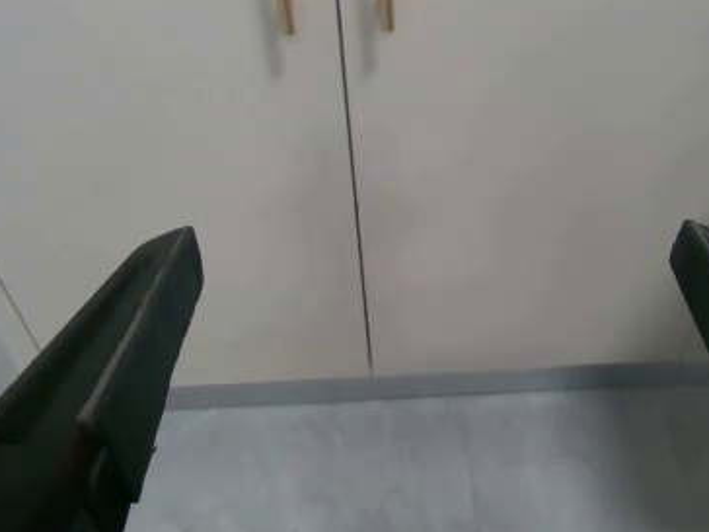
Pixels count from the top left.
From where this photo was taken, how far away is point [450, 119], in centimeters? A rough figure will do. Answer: about 60 cm
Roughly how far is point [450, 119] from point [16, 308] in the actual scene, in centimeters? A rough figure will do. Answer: about 54 cm
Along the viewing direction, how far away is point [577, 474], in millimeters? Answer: about 820 mm
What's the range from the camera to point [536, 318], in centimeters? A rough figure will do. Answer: about 78 cm
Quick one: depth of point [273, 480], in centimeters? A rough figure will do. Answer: about 85 cm
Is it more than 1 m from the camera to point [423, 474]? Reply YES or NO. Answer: NO
